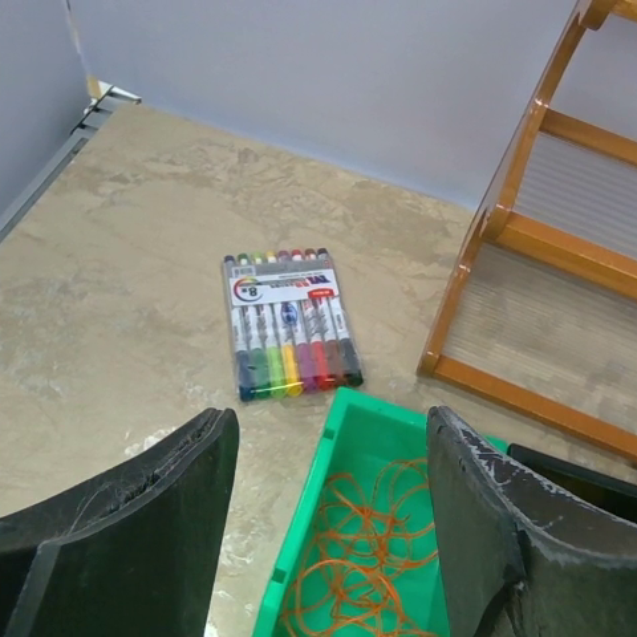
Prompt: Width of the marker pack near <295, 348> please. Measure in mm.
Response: 95 mm.

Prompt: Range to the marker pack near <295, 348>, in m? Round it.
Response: 0.47 m.

